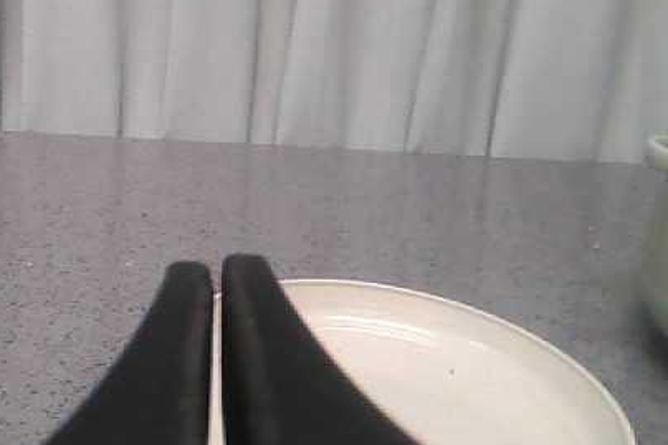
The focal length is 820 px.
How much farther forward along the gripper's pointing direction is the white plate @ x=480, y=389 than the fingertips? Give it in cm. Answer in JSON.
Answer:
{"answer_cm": 19.9}
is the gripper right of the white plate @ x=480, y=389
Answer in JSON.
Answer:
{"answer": false}
